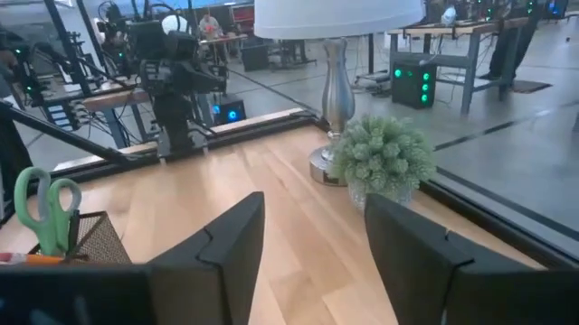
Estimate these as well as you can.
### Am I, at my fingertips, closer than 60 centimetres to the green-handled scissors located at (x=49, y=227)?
yes

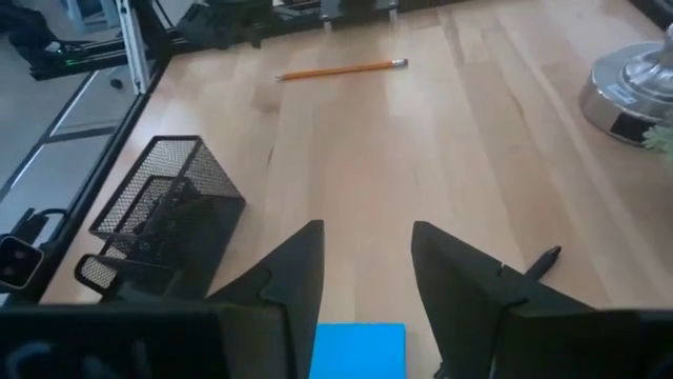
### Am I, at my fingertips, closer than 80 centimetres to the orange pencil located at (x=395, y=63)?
yes

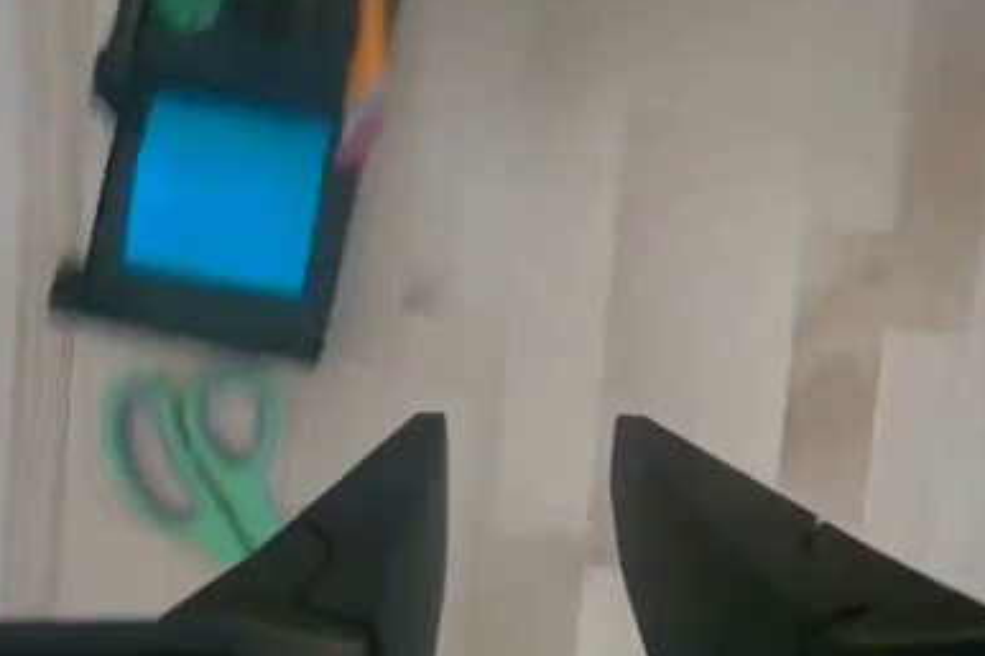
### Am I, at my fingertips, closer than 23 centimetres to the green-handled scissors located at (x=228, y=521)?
no

